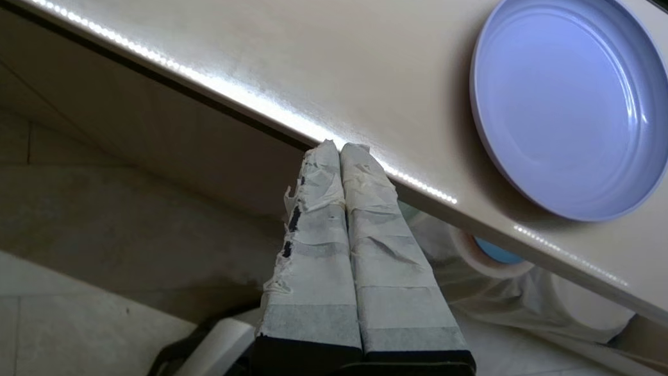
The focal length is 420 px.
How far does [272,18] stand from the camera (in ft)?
0.929

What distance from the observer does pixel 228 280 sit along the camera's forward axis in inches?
44.22

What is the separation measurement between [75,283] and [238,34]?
1.014m

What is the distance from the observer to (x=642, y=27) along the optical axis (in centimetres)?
35.7

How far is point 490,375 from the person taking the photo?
1.336 meters

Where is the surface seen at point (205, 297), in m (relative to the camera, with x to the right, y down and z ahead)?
(-0.345, 0.293, 1.102)

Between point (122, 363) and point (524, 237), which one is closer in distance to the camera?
point (524, 237)

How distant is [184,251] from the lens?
110.2cm

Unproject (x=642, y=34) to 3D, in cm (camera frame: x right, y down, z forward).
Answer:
(25.5, -12.7, 36.0)

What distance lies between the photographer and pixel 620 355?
102.4cm

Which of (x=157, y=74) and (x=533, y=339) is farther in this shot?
(x=533, y=339)

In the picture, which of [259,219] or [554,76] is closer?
[554,76]

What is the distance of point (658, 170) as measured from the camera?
0.347 m

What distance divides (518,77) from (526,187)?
0.093m

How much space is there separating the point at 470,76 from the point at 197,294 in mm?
986

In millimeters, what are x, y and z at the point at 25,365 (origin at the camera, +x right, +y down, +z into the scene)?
(-749, 432, 962)

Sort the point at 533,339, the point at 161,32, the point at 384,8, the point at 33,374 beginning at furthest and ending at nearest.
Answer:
the point at 533,339
the point at 33,374
the point at 384,8
the point at 161,32

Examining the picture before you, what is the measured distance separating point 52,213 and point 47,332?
0.966 ft

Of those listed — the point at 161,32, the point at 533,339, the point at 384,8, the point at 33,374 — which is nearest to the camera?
the point at 161,32

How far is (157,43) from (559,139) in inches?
12.36

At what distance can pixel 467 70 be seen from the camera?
1.084 ft

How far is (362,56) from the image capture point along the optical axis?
0.303 m

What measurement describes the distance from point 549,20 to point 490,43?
0.065m
